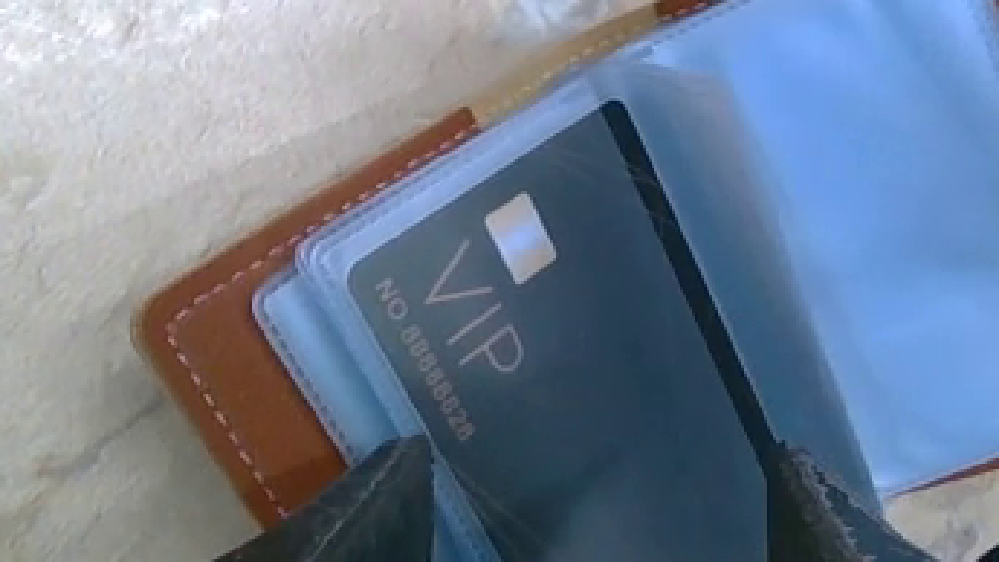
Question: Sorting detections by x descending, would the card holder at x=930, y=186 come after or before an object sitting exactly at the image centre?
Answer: before

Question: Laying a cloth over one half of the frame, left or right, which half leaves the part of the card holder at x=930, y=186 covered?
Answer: right

